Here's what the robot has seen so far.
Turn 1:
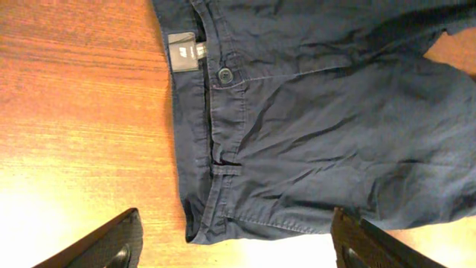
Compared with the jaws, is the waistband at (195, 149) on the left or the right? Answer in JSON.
{"answer": "left"}

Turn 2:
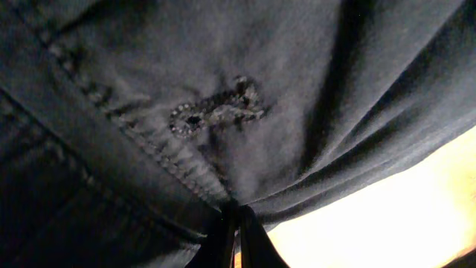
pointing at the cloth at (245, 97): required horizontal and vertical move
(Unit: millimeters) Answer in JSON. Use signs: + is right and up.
{"right_mm": 3, "up_mm": 48}

